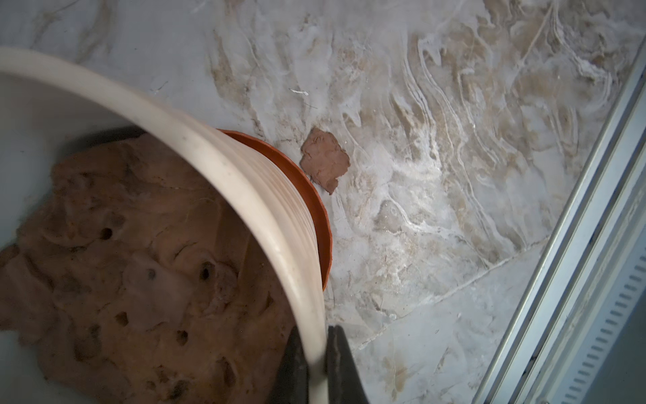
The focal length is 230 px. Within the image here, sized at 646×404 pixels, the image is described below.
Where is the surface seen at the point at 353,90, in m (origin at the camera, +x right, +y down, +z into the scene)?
(0.035, -0.111, 0.225)

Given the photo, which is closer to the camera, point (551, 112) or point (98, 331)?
point (98, 331)

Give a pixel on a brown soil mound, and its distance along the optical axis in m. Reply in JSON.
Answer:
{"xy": [139, 266], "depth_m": 0.128}

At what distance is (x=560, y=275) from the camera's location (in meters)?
0.260

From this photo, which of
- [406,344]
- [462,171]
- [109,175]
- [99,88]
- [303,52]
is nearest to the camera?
[99,88]

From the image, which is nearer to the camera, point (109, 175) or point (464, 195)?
point (109, 175)

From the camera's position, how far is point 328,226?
0.228 meters

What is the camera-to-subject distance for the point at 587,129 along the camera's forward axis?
236mm

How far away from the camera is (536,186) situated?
0.244 m

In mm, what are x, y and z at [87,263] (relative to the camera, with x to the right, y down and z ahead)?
(-131, 28, 128)

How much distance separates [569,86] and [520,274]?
0.626 feet

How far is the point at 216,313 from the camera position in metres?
0.132

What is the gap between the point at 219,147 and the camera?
2.68 inches

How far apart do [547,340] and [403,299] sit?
186 mm

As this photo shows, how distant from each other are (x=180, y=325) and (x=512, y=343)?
0.356 metres

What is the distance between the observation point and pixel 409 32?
21.8 centimetres

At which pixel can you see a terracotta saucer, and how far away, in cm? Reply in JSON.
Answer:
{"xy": [315, 199], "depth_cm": 22.5}

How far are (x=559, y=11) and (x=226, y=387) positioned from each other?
1.343 feet

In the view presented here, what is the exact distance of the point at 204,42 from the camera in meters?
0.215
